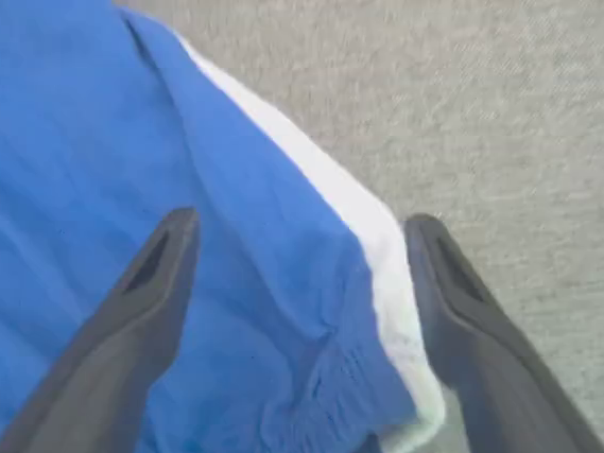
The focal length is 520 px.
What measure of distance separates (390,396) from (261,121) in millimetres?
70

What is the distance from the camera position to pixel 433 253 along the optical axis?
0.314ft

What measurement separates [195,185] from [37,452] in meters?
0.079

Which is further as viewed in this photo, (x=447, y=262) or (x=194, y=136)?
(x=194, y=136)

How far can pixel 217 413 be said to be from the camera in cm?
12.5

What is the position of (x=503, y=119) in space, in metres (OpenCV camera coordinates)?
(0.051, -0.027, 0.131)

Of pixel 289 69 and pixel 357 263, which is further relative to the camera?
pixel 289 69

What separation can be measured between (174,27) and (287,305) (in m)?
0.091

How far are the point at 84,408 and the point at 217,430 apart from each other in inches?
2.42

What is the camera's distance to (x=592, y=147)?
12.6 cm

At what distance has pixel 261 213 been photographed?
0.124 metres

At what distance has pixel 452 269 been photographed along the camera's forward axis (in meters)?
0.093

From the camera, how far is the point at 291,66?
5.63 inches

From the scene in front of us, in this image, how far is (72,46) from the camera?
13.9cm

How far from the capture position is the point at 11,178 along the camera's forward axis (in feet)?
0.474

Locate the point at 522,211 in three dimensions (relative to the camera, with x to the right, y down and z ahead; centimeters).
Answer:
(5.3, -0.4, 12.7)

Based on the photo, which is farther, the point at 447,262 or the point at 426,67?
the point at 426,67

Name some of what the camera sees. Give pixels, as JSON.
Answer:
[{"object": "white-edged waistband", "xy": [393, 296]}]
